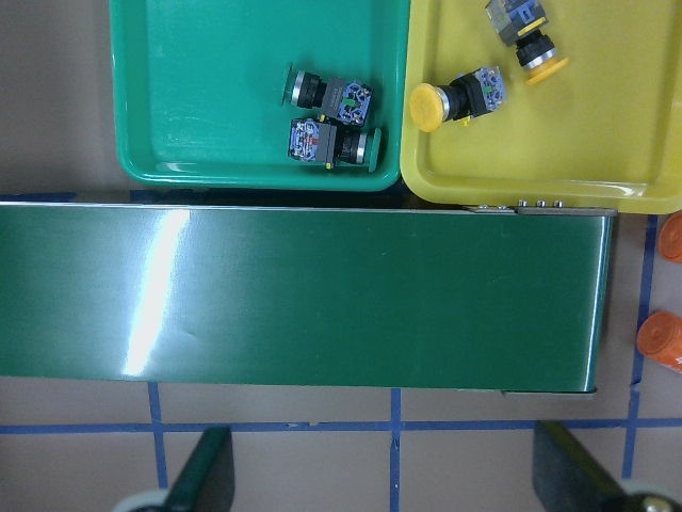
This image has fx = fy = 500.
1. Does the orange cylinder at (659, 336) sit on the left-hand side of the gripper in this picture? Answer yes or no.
No
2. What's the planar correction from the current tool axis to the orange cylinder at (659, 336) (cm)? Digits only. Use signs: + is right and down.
[28.5, 5.2]
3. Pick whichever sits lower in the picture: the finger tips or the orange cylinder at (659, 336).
The finger tips
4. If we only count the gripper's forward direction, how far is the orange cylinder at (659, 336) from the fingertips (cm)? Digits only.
30.2
